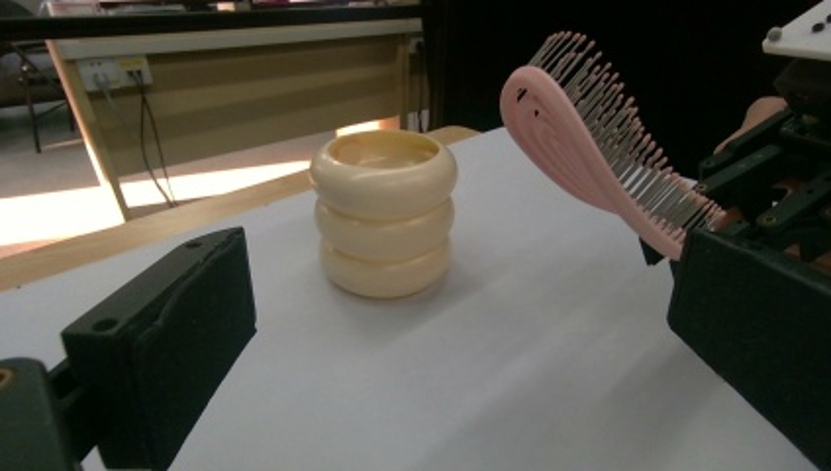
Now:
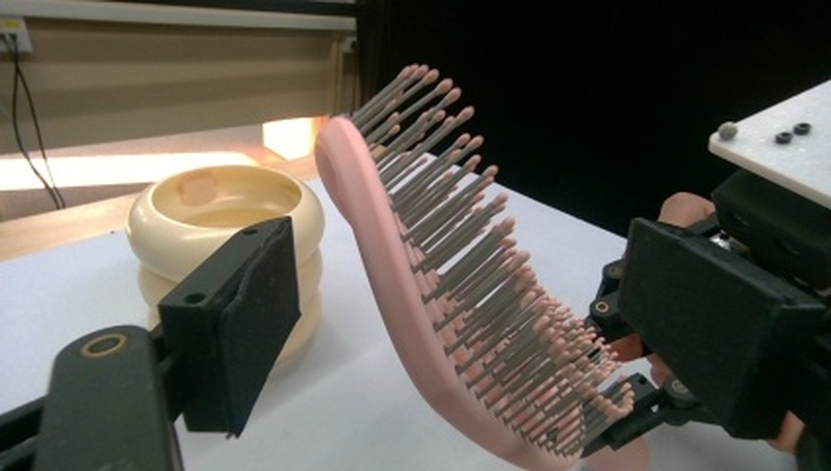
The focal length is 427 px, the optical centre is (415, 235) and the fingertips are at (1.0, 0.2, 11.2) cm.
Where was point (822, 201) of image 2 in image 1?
out of view
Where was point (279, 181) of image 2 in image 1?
[415, 142]
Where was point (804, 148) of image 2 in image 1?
out of view
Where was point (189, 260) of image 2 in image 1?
[361, 193]
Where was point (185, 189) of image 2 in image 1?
[339, 152]
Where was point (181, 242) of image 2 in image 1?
[357, 180]
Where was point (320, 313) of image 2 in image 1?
[450, 255]
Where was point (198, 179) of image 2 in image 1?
[350, 144]
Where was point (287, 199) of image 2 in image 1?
[419, 156]
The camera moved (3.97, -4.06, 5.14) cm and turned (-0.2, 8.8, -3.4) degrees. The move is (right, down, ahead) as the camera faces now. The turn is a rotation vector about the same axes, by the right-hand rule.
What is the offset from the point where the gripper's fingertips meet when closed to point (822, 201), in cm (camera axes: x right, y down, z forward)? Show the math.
In image 1: out of view, so can't triangulate
Depth by eye: about 12.6 cm
Right of the camera = (x - centre x) * depth / focal length = (822 - 415) * 12.6 / 427 = 12.0 cm
Down from the camera = (y - centre y) * depth / focal length = (201 - 235) * 12.6 / 427 = -1.0 cm
Offset = (right, down, depth) - fingertips = (12.0, -1.0, 12.6) - (1.0, 0.2, 11.2) = (11.0, -1.2, 1.4) cm
Between the fingers? no
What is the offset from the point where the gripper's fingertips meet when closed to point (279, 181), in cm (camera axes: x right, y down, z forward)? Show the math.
In image 1: (415, 142)
Lens distortion: small
With the camera's turn undone = (415, 142) rotated by (0.2, -8.8, 3.4) degrees = (355, 138)
Parallax in x = 355 - 279 = 76 px
Pixels from centre = 355 - 415 = -60 px
Depth = (focal length * move right - pixels from centre * move ahead) / parallax = (427 * 3.97 - (-60) * 5.14) / 76 = (1695.19 - (-308.4)) / 76 = 2003.59 / 76 = 26.4 cm
Right of the camera = (x - centre x) * depth / focal length = (279 - 415) * 26.4 / 427 = -8.4 cm
Down from the camera = (y - centre y) * depth / focal length = (181 - 235) * 26.4 / 427 = -3.3 cm
Offset = (right, down, depth) - fingertips = (-8.4, -3.3, 26.4) - (1.0, 0.2, 11.2) = (-9.4, -3.5, 15.2) cm
Between the fingers? no
